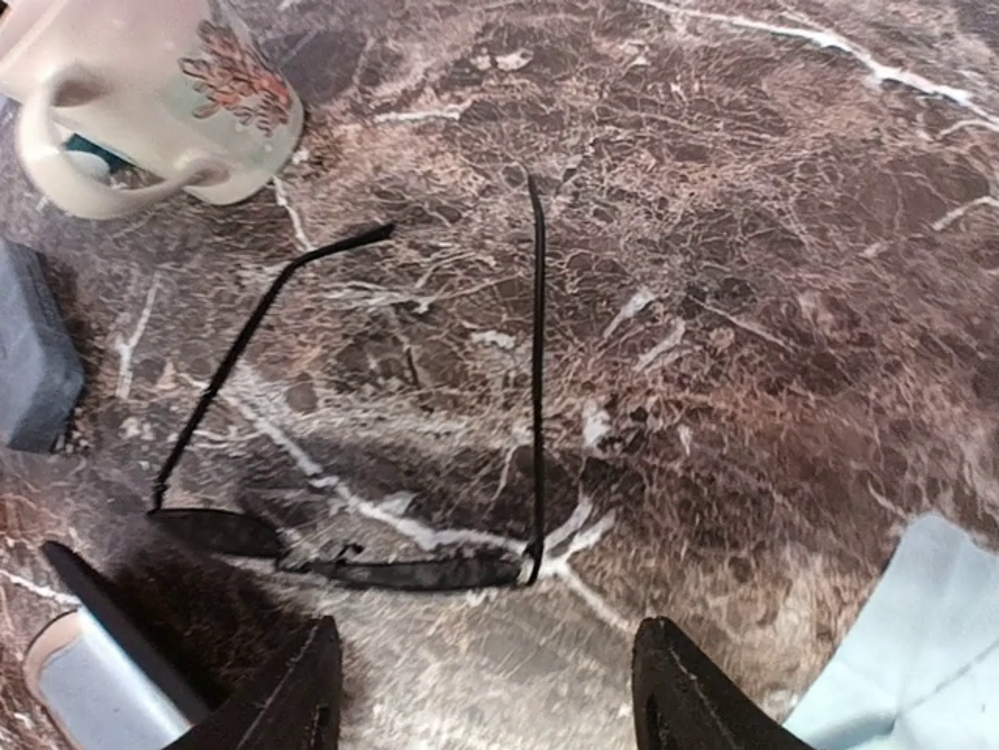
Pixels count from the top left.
| the cream mug distance from fingertips (cm) | 20.8 |
| required lateral move for the blue cloth at <913, 624> | right |
| fingertip plane to the blue cloth at <913, 624> (cm) | 1.9 |
